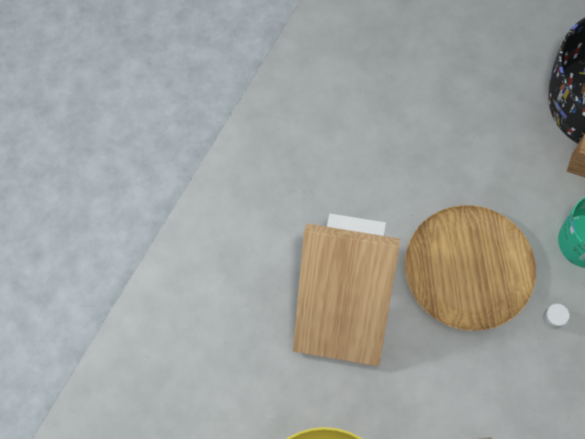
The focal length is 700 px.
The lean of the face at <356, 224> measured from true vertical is 90°.
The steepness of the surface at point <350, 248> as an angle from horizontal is 48°.
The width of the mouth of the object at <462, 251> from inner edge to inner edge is 7.9 in.
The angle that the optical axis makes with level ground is 69°.
